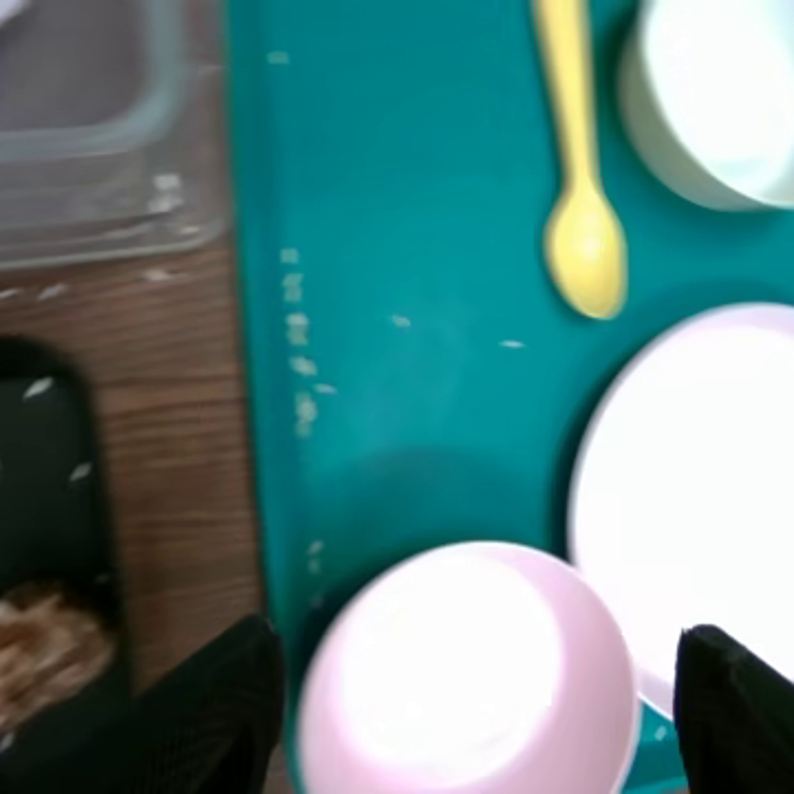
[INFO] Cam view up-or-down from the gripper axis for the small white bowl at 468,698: down
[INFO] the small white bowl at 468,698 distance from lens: 27.8 cm
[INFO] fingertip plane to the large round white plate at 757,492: 20.4 cm
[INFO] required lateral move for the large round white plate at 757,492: right
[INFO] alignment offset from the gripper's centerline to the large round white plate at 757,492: right: 12.6 cm; down: 11.0 cm
